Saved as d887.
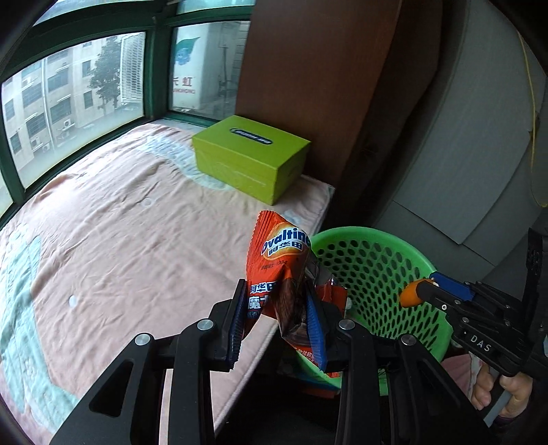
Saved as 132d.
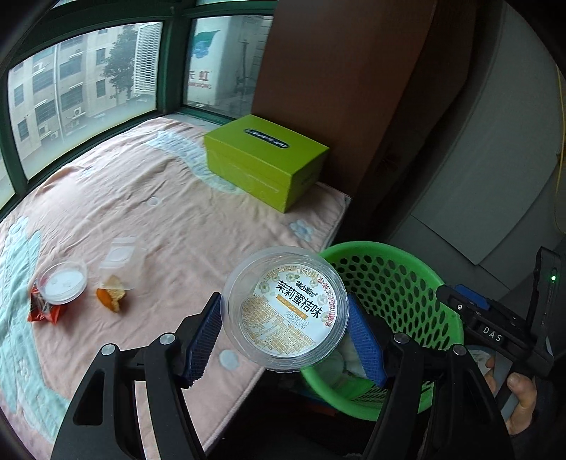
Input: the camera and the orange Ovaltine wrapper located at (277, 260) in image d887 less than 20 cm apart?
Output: yep
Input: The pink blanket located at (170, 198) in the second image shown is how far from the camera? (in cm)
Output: 36.0 cm
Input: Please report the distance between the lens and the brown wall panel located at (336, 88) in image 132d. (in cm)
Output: 33.5 cm
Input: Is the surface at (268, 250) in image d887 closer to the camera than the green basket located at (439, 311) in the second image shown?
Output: yep
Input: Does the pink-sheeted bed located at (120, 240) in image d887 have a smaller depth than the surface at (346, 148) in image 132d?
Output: yep
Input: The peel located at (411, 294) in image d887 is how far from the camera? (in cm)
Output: 17.7 cm
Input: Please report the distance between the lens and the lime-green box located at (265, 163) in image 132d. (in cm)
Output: 33.4 cm
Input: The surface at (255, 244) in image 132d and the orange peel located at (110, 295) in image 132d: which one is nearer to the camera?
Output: the orange peel located at (110, 295) in image 132d
